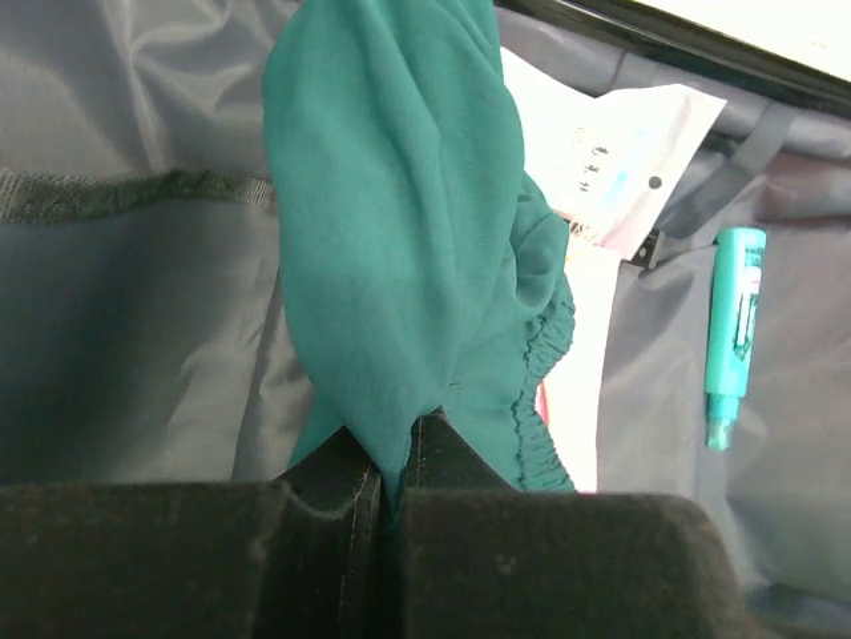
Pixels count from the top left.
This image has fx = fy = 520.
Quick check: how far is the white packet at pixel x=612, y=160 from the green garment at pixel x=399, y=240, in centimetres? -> 24.6 cm
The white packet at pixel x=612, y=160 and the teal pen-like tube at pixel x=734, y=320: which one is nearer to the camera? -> the white packet
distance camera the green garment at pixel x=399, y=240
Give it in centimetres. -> 10.4 cm
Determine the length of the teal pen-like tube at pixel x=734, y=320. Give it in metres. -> 0.176 m
